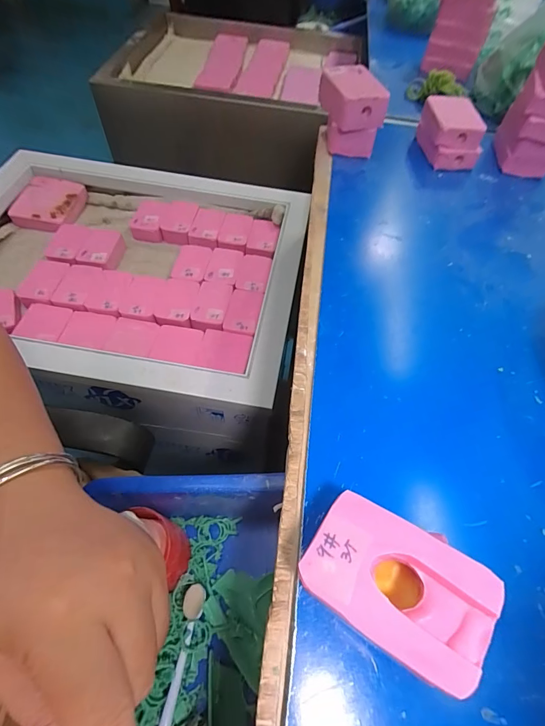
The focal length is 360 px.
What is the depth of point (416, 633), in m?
0.136
